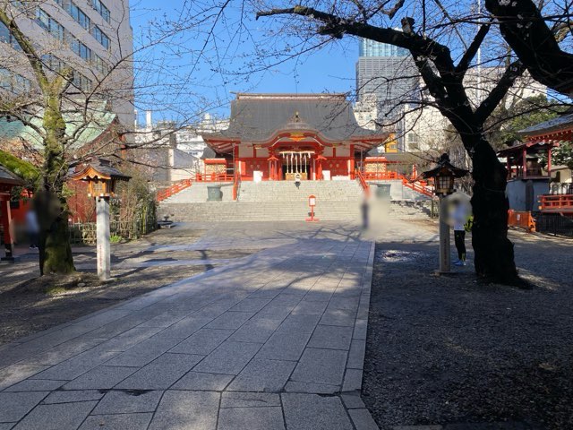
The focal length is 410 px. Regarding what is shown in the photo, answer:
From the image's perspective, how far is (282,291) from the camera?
7055 millimetres

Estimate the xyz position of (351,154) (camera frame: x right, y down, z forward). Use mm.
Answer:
(6144, -5720, 38438)

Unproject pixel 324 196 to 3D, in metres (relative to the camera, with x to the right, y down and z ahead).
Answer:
(2.95, -1.42, 31.45)

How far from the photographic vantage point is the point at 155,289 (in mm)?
7754

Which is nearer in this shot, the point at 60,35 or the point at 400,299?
the point at 400,299

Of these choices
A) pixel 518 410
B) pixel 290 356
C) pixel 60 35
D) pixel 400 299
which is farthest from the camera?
pixel 60 35

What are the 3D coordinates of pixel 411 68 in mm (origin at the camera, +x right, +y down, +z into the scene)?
(2525, -2960, 8211)

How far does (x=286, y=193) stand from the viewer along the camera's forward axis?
31.6 meters

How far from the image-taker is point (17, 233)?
38.0 ft

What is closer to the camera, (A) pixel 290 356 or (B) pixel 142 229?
(A) pixel 290 356

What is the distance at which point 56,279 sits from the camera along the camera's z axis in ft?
27.5

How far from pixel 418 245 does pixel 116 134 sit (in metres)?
10.8

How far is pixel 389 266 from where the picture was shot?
1019 cm

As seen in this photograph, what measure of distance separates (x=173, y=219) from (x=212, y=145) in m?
11.9

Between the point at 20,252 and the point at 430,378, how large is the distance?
16102mm

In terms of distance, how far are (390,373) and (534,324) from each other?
262 centimetres

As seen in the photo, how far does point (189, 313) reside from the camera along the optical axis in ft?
18.5

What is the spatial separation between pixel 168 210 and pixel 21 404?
26.0 m

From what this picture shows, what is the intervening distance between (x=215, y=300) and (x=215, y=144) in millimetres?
31481

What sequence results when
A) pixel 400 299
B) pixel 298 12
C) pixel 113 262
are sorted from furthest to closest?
pixel 113 262 → pixel 400 299 → pixel 298 12

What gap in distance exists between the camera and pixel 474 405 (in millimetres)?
3111

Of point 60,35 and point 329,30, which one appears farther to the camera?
point 60,35

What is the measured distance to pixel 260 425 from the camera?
108 inches
